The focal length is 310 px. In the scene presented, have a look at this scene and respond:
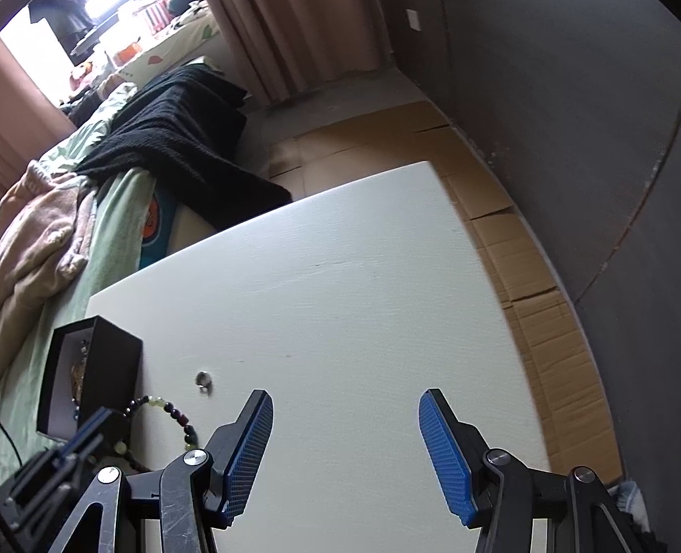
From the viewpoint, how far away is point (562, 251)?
21.79 inches

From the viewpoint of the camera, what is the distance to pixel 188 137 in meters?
0.706

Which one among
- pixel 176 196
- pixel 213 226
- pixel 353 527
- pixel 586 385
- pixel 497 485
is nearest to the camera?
pixel 497 485

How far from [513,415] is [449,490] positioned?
0.303 feet

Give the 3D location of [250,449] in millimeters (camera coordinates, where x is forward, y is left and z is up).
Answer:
(82, 28, -52)

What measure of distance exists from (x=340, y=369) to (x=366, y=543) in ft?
0.353

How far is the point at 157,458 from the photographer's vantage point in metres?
0.184

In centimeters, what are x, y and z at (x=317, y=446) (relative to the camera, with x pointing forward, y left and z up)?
(16.4, 1.4, -9.9)

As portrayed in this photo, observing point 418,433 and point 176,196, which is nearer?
point 418,433

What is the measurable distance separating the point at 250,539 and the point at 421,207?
10.32 inches

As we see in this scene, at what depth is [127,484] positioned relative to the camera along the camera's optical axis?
0.057 m

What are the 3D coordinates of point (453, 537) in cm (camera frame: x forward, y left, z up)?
(11.3, -6.0, -13.4)

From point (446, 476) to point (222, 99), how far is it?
1166 mm

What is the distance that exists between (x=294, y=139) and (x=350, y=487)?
1243 millimetres

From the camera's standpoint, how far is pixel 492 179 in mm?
793

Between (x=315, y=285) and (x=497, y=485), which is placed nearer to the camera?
(x=497, y=485)

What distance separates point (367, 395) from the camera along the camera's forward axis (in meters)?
0.172

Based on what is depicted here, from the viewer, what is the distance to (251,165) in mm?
1161

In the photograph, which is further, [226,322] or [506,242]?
[506,242]

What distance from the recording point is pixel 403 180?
250 millimetres

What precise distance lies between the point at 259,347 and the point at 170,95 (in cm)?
93.8

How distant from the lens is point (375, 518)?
0.132 meters

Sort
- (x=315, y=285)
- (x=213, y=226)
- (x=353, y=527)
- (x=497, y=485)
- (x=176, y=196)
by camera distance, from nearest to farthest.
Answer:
(x=497, y=485)
(x=353, y=527)
(x=315, y=285)
(x=176, y=196)
(x=213, y=226)
